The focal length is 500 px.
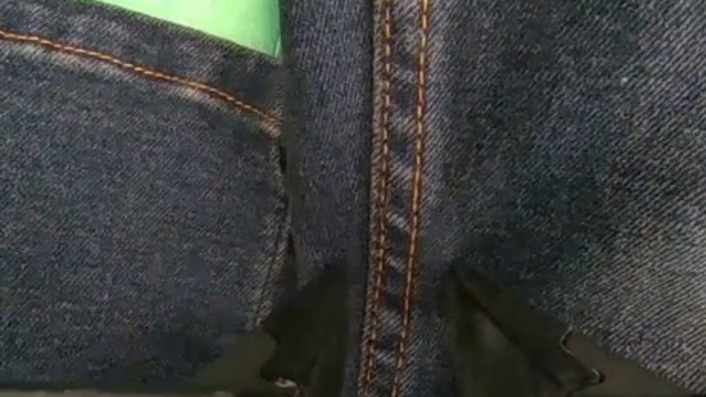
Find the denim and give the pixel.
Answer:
(578,101)

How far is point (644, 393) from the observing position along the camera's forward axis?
0.06 m

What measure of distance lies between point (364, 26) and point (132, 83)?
0.06 m

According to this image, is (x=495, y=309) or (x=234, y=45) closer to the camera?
(x=495, y=309)

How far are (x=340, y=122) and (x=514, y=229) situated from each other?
4.2cm

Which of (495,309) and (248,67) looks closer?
(495,309)

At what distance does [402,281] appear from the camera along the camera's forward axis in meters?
0.11

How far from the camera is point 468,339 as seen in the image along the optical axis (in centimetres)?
8.7

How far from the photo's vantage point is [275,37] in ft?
0.39

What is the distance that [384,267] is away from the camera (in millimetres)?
107

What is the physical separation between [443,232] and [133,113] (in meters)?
0.07

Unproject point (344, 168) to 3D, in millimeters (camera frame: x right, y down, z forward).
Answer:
(-2, -6, 106)

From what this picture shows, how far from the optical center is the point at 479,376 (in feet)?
0.27

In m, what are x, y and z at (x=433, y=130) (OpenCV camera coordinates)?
(0.016, -0.014, 0.101)

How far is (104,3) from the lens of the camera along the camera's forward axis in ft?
0.36

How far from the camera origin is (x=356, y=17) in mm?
100

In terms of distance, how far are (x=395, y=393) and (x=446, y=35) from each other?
7.7 cm
